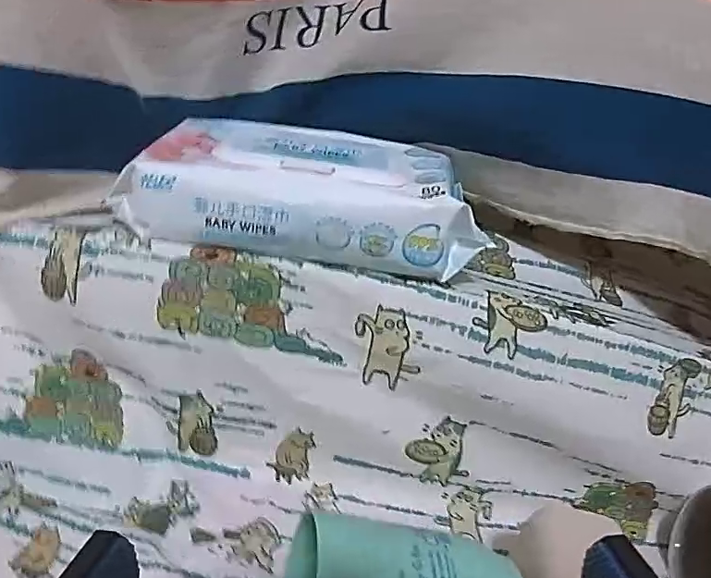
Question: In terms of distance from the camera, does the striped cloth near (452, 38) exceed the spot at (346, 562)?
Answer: Yes

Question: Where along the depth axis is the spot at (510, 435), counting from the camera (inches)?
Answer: Approx. 13.5in

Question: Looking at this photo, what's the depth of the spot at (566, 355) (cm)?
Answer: Approx. 32.7cm

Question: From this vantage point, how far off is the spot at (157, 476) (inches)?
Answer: Approx. 13.2in

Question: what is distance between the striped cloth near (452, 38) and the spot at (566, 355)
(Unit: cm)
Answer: Approx. 21.7cm

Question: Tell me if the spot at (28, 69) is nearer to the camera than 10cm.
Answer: No

